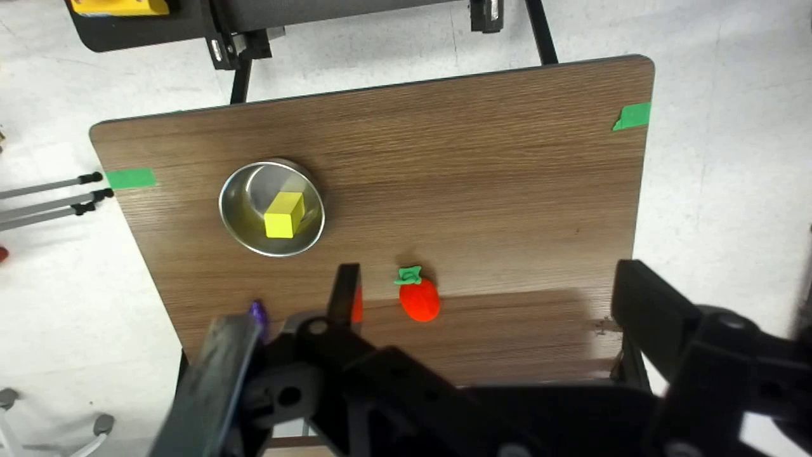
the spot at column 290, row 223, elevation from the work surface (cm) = 5.6
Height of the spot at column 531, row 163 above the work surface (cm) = 0.0
